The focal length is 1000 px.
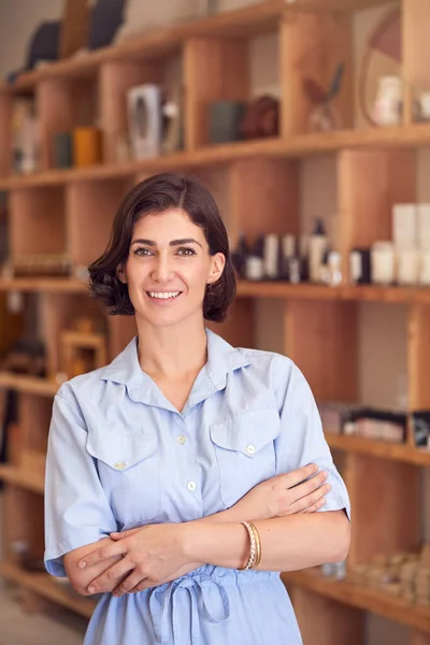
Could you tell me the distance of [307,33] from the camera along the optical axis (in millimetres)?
3436

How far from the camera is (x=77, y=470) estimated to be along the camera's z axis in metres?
1.79

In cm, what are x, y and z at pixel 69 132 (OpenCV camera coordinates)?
(-69, -89, 471)

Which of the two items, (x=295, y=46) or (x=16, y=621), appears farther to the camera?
(x=16, y=621)

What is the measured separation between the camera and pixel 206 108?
12.8 feet

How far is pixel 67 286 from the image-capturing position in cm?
443

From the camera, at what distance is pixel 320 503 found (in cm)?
181

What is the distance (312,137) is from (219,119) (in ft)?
1.99

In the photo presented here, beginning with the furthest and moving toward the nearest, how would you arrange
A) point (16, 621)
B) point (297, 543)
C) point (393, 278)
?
point (16, 621)
point (393, 278)
point (297, 543)

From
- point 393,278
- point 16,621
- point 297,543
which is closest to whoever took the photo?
point 297,543

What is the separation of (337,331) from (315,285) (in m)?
0.35

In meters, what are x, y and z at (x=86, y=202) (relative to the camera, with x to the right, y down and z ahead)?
(-0.59, -0.55, 4.61)

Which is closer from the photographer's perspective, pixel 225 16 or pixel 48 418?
pixel 225 16

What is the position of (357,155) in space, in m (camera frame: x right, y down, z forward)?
(0.45, -0.53, 3.18)

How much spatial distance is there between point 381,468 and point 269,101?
134 cm

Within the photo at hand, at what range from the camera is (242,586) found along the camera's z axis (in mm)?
1812

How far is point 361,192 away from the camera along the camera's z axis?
3217 mm

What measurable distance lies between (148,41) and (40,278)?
1.31 meters

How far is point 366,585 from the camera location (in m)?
3.22

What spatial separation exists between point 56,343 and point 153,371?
2.92 metres

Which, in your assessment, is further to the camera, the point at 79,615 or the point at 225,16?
the point at 79,615

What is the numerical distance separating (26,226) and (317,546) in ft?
12.0

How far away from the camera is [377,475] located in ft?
11.0
